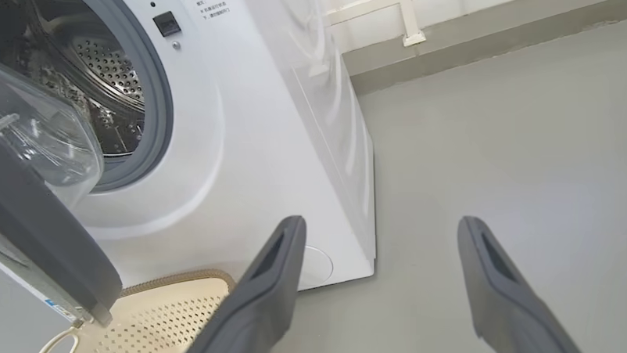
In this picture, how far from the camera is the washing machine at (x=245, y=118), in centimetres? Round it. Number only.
44
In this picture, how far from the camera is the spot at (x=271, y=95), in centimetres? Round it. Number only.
42
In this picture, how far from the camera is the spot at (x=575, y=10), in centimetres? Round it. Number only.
99
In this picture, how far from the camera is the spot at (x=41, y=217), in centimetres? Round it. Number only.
26
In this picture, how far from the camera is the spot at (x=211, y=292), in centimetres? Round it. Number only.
60
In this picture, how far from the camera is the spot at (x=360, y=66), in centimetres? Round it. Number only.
117
